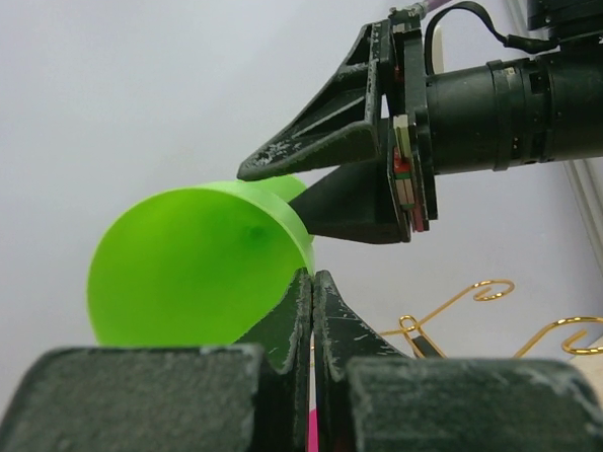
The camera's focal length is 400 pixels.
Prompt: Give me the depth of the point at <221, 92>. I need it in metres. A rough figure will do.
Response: approx. 0.55 m

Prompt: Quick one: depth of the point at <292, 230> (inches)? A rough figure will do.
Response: approx. 6 in

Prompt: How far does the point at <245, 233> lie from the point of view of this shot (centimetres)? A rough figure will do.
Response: approx. 19 cm

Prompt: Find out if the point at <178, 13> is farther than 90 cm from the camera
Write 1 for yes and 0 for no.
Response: 0

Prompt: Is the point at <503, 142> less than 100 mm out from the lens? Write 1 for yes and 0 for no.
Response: 0

